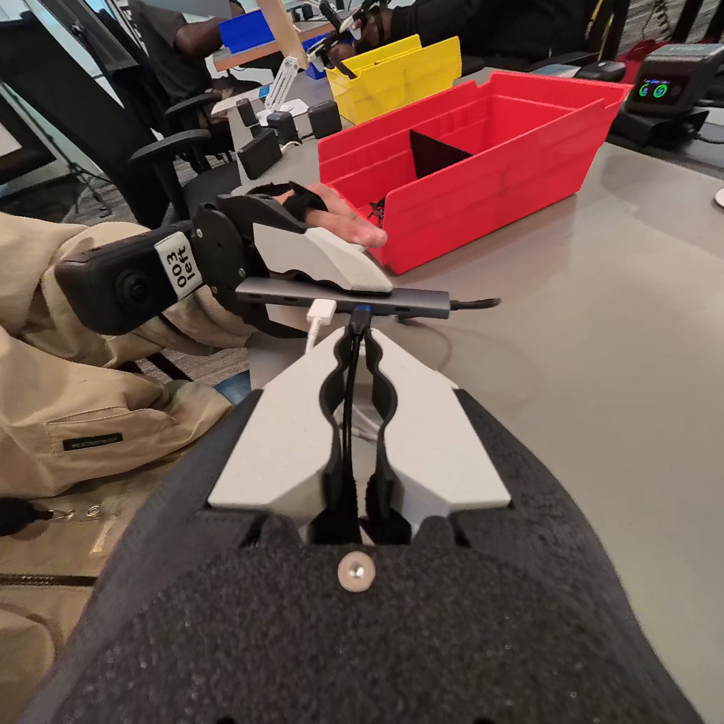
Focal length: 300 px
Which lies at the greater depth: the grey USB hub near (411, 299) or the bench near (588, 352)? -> the bench
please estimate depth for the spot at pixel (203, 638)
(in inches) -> 1.7 in
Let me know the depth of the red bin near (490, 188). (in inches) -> 12.8 in
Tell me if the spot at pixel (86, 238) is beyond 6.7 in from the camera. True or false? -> true
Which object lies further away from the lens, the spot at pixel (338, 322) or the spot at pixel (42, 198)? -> the spot at pixel (42, 198)
